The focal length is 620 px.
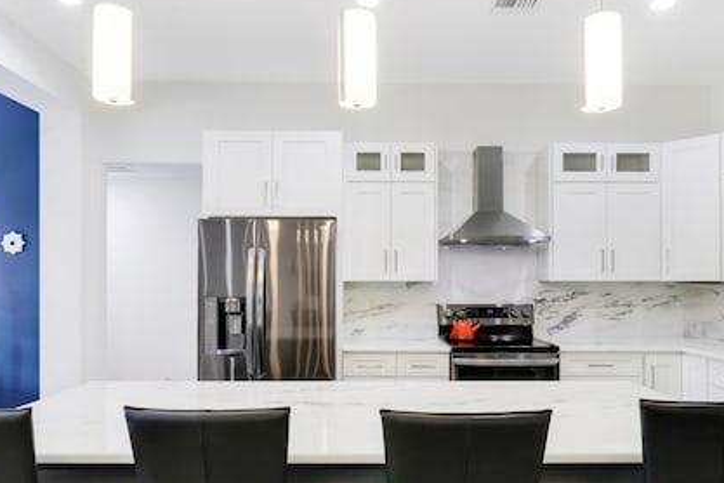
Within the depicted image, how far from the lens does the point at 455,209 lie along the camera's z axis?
4.84 m

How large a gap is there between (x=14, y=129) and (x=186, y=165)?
1445mm

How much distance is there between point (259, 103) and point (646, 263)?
312cm

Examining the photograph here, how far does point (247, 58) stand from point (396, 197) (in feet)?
4.60

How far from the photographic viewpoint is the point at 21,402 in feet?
16.0

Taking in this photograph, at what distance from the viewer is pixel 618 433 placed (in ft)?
5.81

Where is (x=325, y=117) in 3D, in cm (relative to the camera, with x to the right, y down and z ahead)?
(-28, -94, 479)

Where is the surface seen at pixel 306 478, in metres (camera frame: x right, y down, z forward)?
(-0.17, 0.72, 1.82)

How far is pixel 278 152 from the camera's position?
4.30 m

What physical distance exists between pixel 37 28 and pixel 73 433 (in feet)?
9.71

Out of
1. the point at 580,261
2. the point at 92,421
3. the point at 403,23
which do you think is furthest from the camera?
the point at 580,261

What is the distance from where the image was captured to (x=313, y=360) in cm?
399

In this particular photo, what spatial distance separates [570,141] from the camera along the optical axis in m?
4.77

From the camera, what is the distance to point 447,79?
473cm

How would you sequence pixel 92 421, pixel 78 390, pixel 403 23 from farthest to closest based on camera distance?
pixel 403 23
pixel 78 390
pixel 92 421

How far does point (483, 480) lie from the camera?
54.6 inches

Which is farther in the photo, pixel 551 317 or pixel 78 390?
pixel 551 317

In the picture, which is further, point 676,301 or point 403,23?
point 676,301

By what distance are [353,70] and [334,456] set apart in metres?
1.15

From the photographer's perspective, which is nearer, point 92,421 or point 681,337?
point 92,421

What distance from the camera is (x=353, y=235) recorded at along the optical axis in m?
4.46

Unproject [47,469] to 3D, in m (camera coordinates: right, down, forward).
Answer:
(-0.97, 0.70, 1.85)

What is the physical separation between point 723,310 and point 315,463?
408 cm
